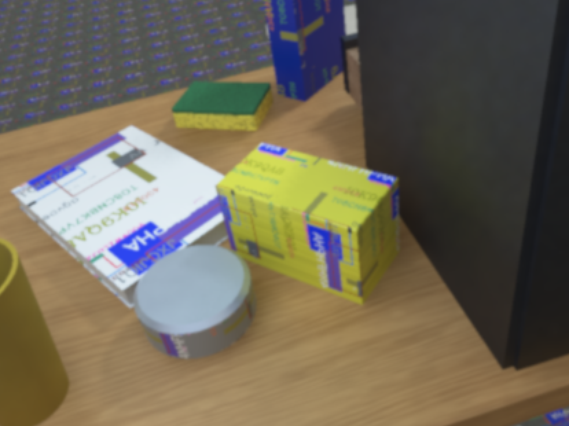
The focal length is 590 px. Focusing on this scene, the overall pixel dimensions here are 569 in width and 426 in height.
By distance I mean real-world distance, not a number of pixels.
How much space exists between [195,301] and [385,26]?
0.231 metres

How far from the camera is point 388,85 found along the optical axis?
437 millimetres

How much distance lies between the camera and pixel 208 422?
0.375m

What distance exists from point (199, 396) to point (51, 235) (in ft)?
0.786

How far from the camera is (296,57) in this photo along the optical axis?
24.96 inches

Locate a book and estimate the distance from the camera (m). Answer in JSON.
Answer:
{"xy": [125, 206], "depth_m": 0.525}

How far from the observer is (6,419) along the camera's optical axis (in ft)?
1.239

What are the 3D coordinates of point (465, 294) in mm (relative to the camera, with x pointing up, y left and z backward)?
(-55, -122, -402)

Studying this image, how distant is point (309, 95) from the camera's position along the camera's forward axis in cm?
66.9

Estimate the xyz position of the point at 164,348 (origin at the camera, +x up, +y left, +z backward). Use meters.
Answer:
(-0.093, 0.083, -0.409)

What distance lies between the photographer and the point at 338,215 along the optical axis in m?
0.397

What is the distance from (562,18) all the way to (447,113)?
0.398ft

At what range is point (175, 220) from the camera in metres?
0.500

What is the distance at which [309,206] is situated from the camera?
0.408 meters

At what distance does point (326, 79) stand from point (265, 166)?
0.271m
